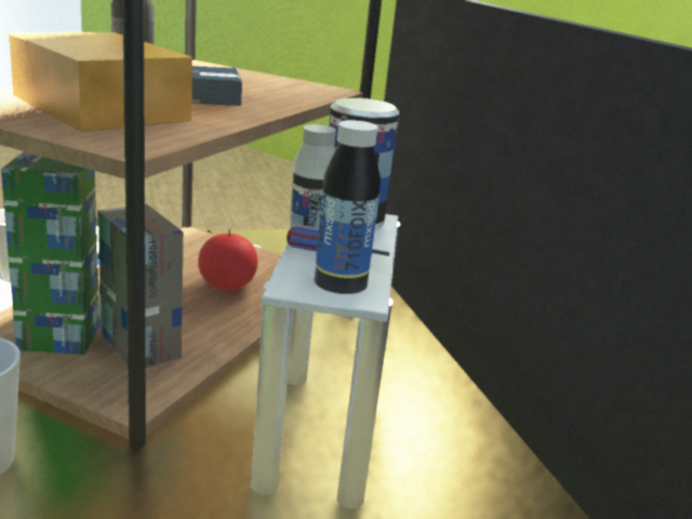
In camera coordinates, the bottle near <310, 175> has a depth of 27 inches.
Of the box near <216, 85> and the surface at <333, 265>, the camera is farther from the box near <216, 85>.
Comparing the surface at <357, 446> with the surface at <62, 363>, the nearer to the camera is the surface at <357, 446>.
